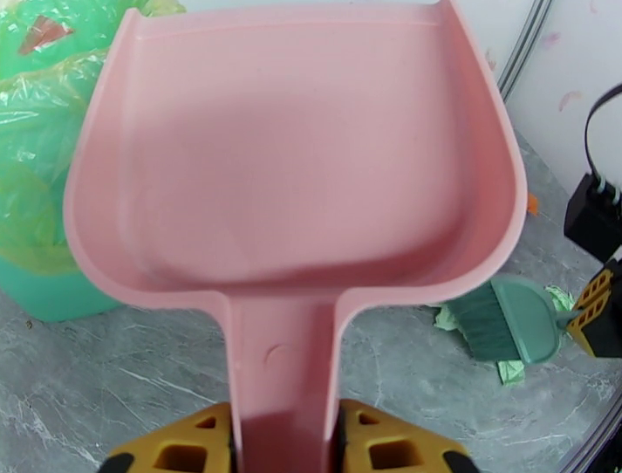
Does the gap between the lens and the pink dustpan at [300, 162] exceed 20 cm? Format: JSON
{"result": false}
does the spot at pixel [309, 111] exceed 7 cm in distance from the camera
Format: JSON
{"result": true}
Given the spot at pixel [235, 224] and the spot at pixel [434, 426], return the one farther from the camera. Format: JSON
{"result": "spot at pixel [434, 426]"}
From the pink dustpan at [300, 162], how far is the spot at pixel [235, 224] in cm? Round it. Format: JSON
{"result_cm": 3}
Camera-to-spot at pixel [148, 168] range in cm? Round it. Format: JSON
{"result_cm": 12}
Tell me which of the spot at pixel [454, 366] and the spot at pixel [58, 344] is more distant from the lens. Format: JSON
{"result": "spot at pixel [454, 366]"}
